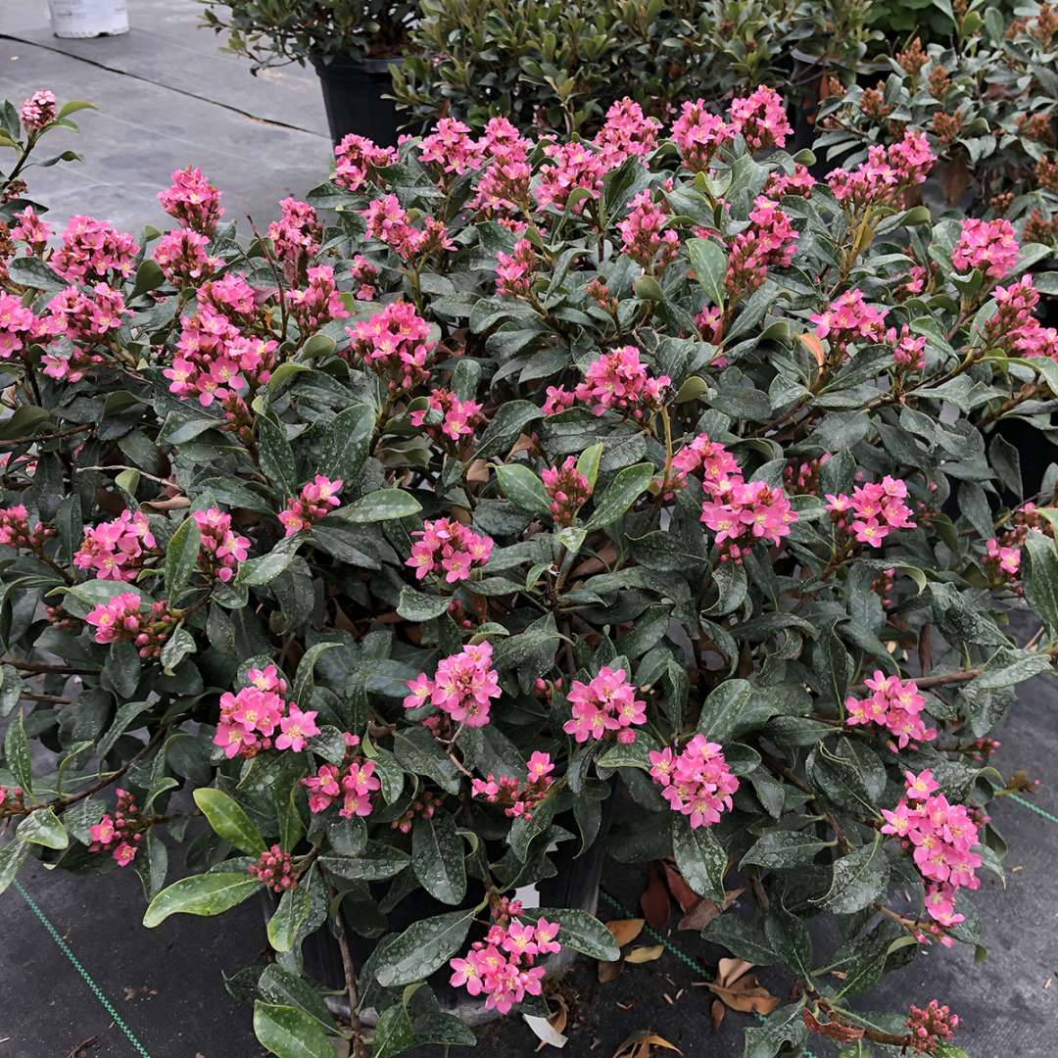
**Question:** Give an estimate of the overall length of the pink flower cluster seen at (937,843). [m]
**Answer:** 0.09m

**Question:** Length of the straight line joining the fallen leaf on ground seen at (708,910) and the pink flower cluster seen at (937,843)? [m]
**Answer:** 0.41m

**Question:** What's the distance to the pink flower cluster seen at (937,843) from the camera position? [m]
**Answer:** 0.99m

